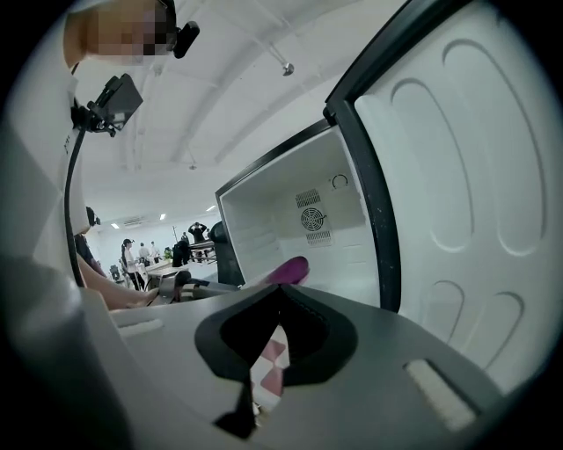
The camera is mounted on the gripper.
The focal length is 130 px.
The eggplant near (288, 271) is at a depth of 26.1 centimetres.
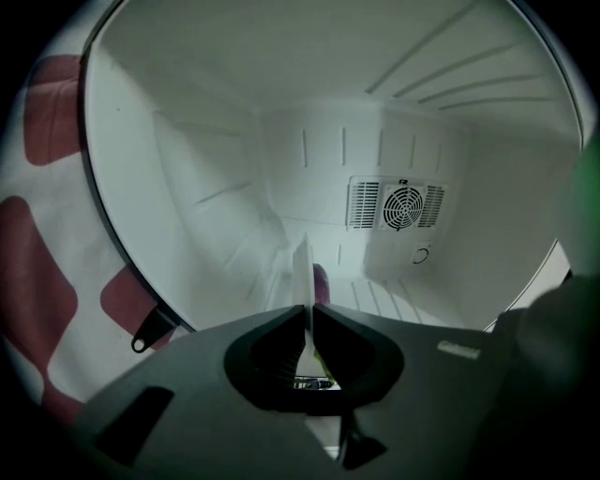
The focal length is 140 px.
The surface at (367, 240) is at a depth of 28.9 centimetres.
